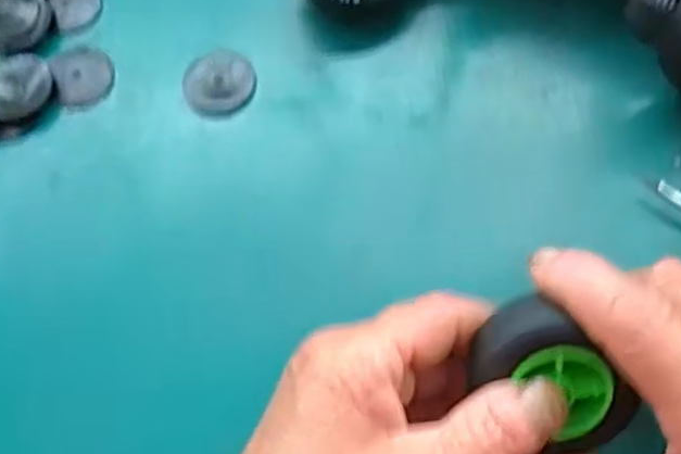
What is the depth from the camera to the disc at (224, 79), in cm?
33.3
